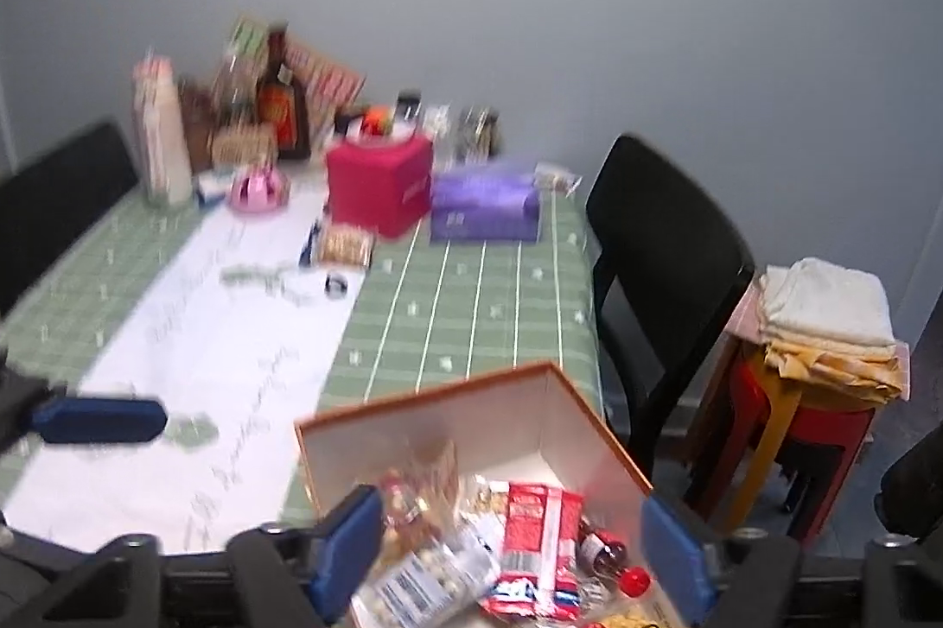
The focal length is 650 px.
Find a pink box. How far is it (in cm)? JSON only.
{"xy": [378, 186], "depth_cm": 84.8}
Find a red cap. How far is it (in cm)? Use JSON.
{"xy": [633, 584], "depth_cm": 43.4}
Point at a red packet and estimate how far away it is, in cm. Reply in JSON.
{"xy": [536, 584], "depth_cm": 43.2}
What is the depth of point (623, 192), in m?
0.922
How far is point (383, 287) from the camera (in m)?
0.803
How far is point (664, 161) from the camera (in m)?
0.869
